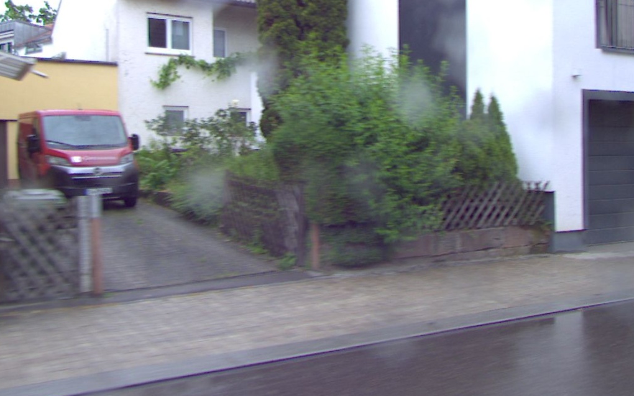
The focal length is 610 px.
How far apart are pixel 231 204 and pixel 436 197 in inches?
140

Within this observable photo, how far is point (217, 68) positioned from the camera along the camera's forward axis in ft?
71.9

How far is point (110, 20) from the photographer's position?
19.9 m

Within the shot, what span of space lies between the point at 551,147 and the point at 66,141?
30.0 feet

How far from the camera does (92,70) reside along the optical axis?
1926 cm

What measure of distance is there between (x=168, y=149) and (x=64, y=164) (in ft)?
15.0

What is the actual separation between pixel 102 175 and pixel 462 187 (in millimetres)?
7246

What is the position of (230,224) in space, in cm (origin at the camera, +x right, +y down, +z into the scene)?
(-141, 41, 984)

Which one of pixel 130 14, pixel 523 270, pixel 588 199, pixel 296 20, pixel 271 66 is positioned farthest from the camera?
pixel 130 14

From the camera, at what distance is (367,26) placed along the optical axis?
1421 centimetres

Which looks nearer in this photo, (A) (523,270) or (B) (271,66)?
(A) (523,270)

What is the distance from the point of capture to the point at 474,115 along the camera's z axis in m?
9.58

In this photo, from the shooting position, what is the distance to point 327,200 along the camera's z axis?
25.7 feet

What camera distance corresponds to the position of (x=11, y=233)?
6188 mm

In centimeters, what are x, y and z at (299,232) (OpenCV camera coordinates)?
(-25, 44, 819)

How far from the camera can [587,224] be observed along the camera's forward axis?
1120 centimetres

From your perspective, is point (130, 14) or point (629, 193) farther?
point (130, 14)

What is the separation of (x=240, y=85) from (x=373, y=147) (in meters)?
15.4

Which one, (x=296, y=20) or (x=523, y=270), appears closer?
(x=523, y=270)

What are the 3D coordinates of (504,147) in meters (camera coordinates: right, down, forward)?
(2.95, -0.78, 9.92)

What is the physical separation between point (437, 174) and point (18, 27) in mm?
39656

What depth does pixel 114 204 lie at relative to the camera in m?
12.7

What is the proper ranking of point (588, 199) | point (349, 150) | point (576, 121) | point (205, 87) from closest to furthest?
1. point (349, 150)
2. point (576, 121)
3. point (588, 199)
4. point (205, 87)
